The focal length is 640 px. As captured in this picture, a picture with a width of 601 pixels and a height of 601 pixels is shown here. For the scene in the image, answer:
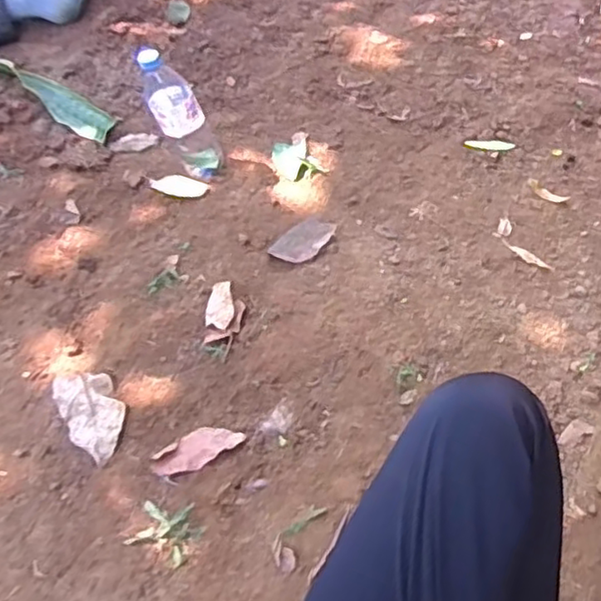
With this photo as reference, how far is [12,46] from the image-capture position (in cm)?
151.2

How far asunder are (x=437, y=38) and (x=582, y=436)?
895 millimetres

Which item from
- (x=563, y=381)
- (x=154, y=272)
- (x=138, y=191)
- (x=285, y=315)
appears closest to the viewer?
(x=563, y=381)

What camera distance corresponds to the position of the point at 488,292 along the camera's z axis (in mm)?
920

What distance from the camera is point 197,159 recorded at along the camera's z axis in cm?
117.4

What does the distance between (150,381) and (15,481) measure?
0.603 feet

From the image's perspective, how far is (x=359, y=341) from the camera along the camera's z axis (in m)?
0.900

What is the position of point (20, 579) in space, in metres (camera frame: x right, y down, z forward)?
(-0.292, 0.304, 0.837)

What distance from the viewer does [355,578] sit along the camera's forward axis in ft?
1.645

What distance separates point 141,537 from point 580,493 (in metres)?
0.500

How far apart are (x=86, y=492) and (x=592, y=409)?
2.048 feet

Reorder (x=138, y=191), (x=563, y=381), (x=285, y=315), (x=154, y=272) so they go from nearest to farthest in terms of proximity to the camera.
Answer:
(x=563, y=381) < (x=285, y=315) < (x=154, y=272) < (x=138, y=191)

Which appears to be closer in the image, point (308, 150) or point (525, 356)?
point (525, 356)

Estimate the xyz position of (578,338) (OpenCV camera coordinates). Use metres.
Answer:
(0.389, 0.055, 0.844)

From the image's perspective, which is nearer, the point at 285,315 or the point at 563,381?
the point at 563,381

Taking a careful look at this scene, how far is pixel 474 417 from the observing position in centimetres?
48.6

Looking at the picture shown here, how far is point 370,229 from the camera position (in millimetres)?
1043

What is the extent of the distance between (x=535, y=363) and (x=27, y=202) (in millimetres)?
879

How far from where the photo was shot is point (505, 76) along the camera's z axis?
1.186 m

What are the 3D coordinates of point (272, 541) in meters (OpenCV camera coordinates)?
(-0.020, 0.268, 0.777)

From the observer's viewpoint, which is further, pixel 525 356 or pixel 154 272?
pixel 154 272

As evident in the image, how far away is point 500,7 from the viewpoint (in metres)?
1.332

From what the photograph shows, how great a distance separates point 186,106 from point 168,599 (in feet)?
2.316
